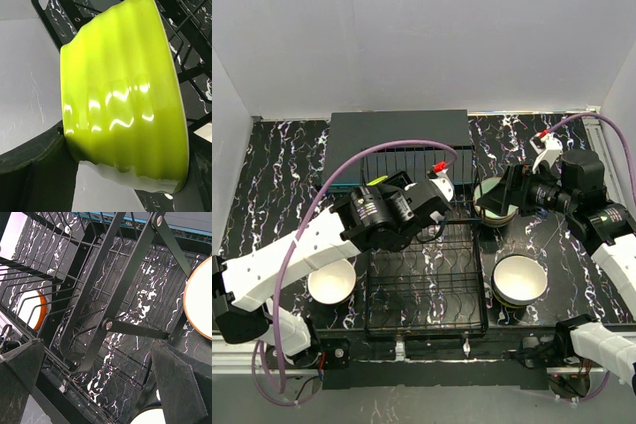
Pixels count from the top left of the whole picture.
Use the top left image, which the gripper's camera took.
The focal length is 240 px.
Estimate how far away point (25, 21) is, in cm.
78.6
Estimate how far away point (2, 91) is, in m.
0.616
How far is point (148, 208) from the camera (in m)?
0.613
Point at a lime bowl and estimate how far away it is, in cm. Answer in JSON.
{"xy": [123, 92], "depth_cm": 9.3}
